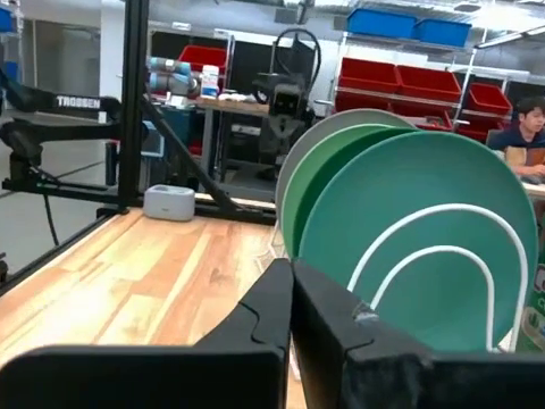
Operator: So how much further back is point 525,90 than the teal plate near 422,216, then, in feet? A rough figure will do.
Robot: Approx. 13 feet
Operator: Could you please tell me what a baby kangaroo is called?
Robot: A joey.
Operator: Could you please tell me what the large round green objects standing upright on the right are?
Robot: Plates.
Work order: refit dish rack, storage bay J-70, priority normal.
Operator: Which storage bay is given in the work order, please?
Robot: J-70
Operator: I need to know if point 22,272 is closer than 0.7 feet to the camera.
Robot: No
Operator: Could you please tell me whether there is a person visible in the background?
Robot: Yes, at the right edge.
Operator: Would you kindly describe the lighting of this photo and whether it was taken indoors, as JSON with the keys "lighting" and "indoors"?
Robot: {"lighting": "bright", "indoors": true}
